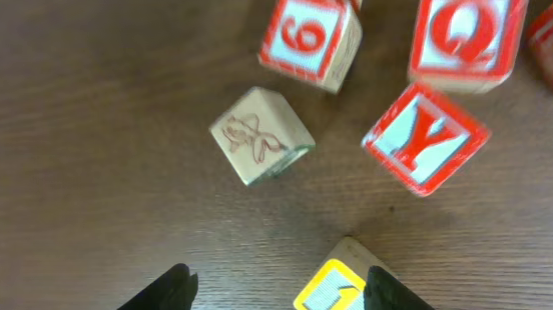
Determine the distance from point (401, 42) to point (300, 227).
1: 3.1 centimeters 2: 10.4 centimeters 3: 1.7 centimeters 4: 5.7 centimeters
2
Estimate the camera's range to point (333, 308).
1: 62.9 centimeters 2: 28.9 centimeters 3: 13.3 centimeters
3
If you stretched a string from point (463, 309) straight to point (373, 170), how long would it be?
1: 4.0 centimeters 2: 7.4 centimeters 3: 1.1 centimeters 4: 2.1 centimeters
2
